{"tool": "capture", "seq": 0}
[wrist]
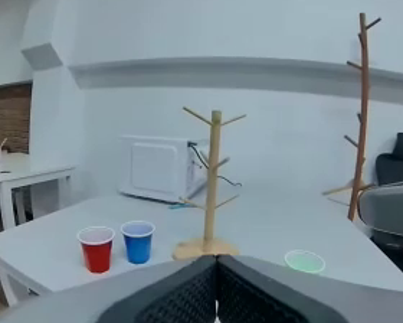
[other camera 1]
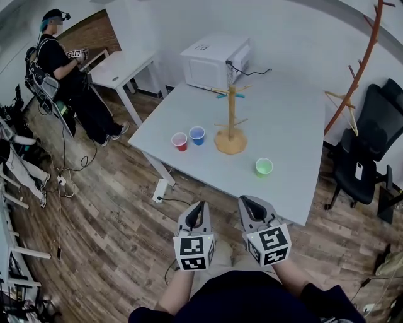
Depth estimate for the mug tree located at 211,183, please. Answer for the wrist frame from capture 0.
47.5cm

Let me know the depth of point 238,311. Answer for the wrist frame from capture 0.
8.8cm

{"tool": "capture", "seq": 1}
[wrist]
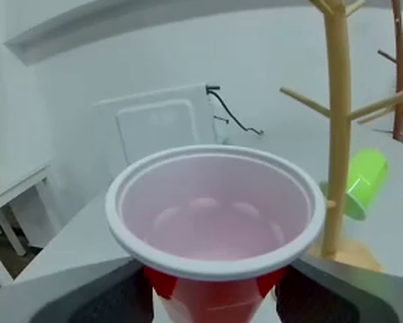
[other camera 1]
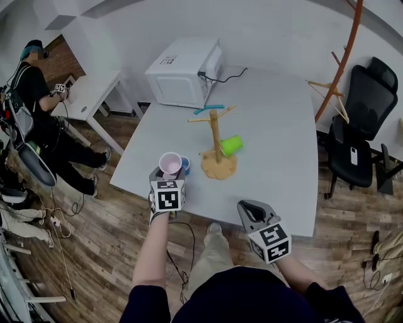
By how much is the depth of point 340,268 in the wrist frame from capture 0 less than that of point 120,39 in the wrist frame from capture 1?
56.4cm

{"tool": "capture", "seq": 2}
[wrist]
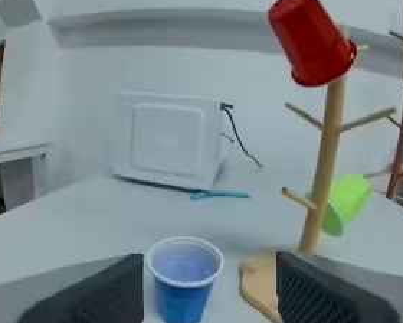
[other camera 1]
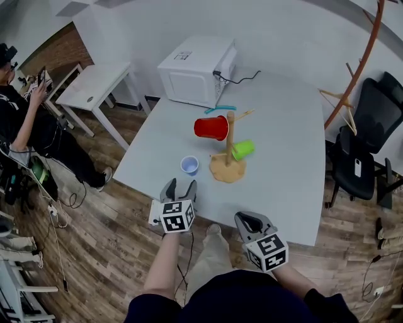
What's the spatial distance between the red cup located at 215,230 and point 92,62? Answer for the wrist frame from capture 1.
125.7cm

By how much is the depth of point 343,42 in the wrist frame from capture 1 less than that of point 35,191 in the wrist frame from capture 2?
113.2cm

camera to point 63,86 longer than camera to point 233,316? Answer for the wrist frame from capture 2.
yes

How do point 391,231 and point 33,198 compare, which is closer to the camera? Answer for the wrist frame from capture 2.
point 391,231

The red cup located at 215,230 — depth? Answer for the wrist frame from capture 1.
10.0cm

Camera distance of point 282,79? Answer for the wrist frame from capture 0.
122.2cm

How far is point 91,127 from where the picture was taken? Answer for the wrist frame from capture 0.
160.0cm

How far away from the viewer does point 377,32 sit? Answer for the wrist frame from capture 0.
91.1cm

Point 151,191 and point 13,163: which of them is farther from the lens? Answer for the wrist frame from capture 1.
point 13,163

